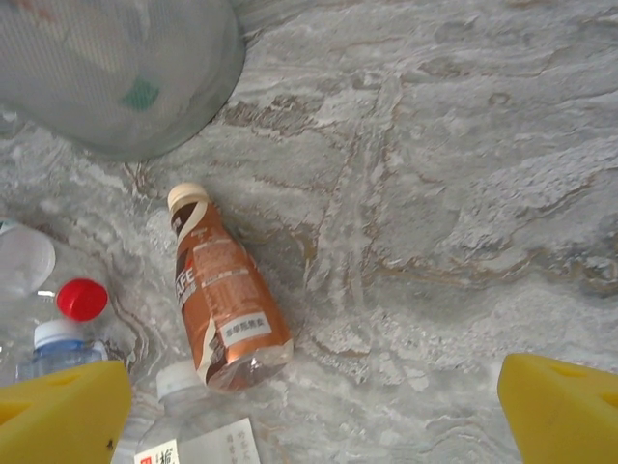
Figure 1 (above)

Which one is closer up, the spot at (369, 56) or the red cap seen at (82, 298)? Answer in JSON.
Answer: {"answer": "red cap seen at (82, 298)"}
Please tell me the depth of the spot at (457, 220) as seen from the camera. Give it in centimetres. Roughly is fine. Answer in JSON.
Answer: {"answer_cm": 26}
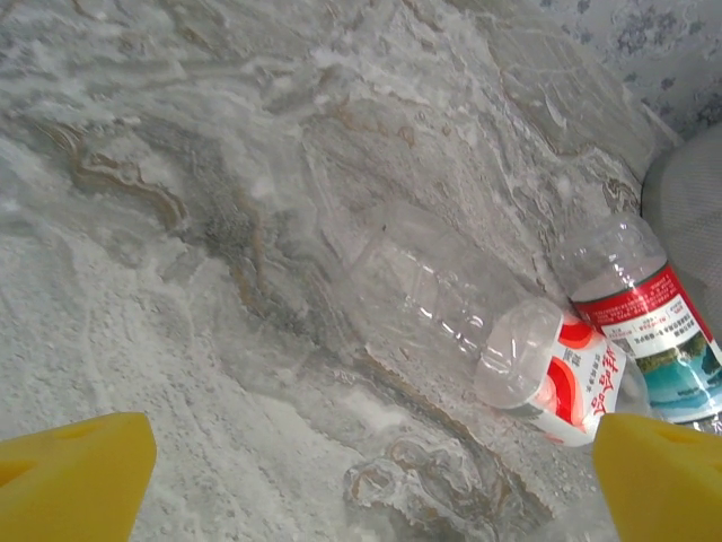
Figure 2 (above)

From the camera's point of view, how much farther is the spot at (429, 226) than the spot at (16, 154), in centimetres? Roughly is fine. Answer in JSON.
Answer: {"answer_cm": 8}
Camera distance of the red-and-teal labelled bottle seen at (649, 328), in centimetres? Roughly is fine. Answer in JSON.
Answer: {"answer_cm": 26}
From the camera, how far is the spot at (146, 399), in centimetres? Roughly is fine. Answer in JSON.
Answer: {"answer_cm": 20}
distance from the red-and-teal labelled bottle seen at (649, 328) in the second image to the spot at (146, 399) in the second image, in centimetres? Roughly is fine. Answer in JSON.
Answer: {"answer_cm": 28}
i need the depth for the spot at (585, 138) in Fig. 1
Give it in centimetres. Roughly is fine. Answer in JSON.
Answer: {"answer_cm": 25}
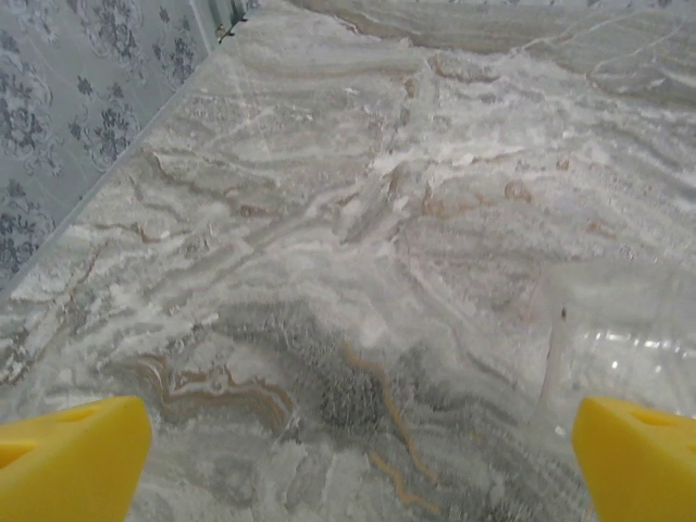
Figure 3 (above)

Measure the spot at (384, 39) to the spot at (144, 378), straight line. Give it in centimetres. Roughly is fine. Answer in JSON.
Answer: {"answer_cm": 29}
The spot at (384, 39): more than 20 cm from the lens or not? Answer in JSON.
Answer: {"answer": true}
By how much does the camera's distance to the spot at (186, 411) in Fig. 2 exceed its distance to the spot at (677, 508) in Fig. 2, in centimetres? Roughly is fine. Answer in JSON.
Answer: {"answer_cm": 13}
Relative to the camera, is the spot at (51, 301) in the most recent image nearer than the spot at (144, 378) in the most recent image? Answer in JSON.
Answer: {"answer": false}
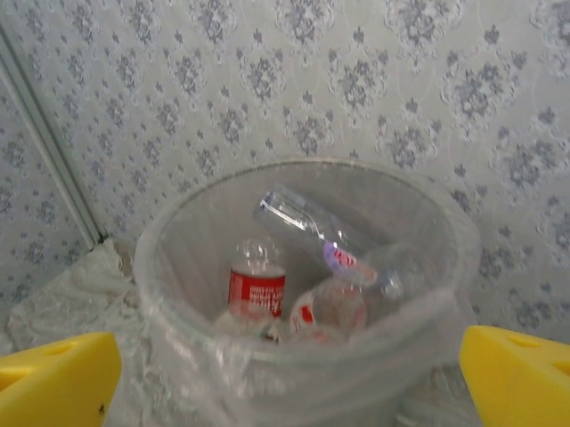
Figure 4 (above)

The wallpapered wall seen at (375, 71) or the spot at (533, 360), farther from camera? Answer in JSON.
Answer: {"answer": "wallpapered wall seen at (375, 71)"}
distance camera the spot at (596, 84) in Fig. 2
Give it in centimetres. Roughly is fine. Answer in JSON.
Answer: {"answer_cm": 41}
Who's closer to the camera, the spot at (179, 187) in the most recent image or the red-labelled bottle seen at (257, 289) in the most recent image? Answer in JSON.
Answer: {"answer": "red-labelled bottle seen at (257, 289) in the most recent image"}
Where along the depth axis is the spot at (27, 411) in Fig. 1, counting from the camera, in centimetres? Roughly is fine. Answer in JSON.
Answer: {"answer_cm": 7}
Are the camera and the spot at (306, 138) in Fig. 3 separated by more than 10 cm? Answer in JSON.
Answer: {"answer": true}
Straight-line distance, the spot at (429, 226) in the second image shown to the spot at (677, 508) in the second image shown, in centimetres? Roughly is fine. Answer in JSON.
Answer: {"answer_cm": 23}
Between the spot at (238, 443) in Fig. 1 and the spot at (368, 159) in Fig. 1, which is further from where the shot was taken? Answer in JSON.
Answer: {"answer": "spot at (368, 159) in Fig. 1"}
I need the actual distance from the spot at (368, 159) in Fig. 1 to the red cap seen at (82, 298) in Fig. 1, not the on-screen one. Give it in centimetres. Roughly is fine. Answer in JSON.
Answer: {"answer_cm": 24}
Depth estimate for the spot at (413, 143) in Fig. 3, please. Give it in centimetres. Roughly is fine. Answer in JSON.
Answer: {"answer_cm": 25}
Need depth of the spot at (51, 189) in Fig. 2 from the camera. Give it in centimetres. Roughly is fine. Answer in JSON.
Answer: {"answer_cm": 20}
